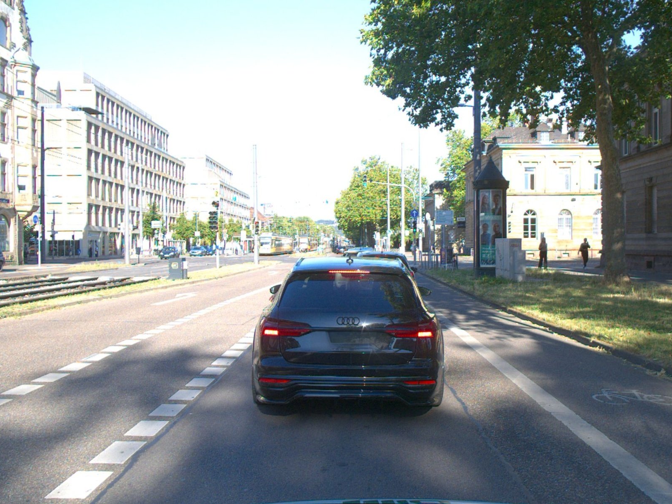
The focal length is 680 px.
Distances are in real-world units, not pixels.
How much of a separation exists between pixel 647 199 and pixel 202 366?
2821 cm

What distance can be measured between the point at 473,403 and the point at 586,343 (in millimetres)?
5324

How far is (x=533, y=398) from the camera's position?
275 inches

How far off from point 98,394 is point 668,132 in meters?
28.6

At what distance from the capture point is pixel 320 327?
597 cm

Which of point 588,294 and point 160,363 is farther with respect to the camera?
point 588,294

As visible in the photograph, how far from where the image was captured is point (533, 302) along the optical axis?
58.0 ft

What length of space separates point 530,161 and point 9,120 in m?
45.1

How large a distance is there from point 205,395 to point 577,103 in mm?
19873

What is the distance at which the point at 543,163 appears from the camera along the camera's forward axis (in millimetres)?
64294

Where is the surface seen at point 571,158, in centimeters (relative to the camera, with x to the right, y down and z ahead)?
(2255, -859, 6415)

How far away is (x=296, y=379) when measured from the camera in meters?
5.89

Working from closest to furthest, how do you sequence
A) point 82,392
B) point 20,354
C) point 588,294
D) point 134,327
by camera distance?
point 82,392, point 20,354, point 134,327, point 588,294

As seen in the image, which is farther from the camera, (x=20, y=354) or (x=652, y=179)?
(x=652, y=179)

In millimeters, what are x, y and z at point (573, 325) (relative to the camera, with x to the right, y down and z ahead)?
(4435, 1317, 12547)

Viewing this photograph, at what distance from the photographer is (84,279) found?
105 ft

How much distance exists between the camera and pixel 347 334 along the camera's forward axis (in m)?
5.92

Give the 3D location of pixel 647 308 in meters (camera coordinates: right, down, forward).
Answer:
(6.79, 1.17, 14.55)

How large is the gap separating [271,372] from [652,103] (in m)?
24.7

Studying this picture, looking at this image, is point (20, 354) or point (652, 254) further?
point (652, 254)

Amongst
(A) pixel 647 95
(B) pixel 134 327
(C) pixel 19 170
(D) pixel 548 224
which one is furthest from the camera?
(D) pixel 548 224

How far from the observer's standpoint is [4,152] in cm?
5245

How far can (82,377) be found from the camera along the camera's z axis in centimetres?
812
